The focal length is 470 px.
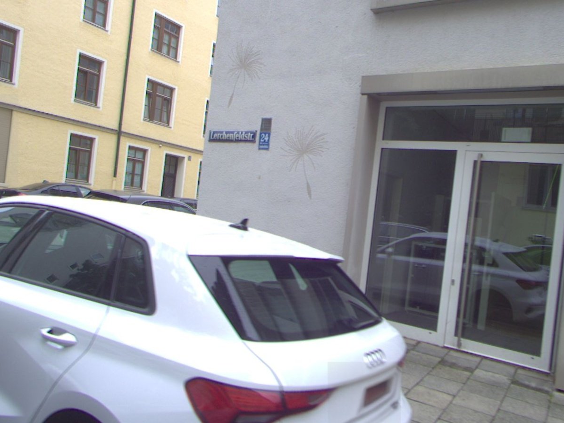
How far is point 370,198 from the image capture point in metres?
5.91

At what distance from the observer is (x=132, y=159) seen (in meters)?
23.0

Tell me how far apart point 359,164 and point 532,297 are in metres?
3.96

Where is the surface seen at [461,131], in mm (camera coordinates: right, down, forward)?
(3663, -1560, 9300)

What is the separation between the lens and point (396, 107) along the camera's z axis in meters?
5.88

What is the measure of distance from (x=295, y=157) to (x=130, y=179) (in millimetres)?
18366

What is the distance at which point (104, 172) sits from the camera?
21.6 metres

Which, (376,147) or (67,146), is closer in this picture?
(376,147)

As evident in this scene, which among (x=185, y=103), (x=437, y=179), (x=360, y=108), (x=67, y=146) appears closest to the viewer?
(x=360, y=108)

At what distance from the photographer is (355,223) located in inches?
225

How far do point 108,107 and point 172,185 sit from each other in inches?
214

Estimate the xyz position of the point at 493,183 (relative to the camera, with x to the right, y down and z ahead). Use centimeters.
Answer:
(426, -53, 913)

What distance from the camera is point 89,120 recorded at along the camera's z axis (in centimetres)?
2082

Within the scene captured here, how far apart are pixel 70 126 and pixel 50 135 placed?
0.91 meters

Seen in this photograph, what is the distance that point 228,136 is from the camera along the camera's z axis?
7.04m

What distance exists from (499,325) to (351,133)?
3326 millimetres

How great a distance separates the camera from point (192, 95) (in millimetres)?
25433

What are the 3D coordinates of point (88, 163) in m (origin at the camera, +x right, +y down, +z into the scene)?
(-8.63, -2.07, 21.40)

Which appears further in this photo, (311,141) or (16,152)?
(16,152)

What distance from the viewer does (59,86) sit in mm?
19688

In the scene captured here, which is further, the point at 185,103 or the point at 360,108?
the point at 185,103

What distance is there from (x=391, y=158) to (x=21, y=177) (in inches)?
670

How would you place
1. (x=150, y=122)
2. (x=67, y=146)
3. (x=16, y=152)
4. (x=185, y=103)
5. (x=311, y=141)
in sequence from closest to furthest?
(x=311, y=141) < (x=16, y=152) < (x=67, y=146) < (x=150, y=122) < (x=185, y=103)
